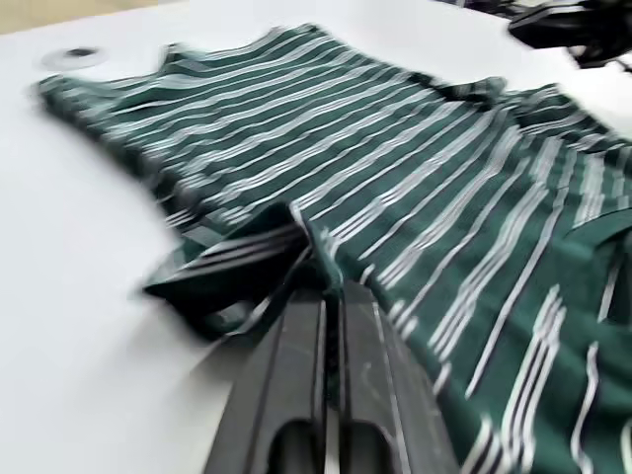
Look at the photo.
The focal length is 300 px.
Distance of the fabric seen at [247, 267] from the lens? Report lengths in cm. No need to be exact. 11 cm
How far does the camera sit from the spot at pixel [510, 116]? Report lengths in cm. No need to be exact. 30 cm
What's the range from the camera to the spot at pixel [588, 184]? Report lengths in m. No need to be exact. 0.24 m
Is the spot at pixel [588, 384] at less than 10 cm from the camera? nope
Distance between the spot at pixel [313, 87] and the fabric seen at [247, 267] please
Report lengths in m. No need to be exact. 0.27 m
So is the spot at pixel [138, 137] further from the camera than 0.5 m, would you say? nope
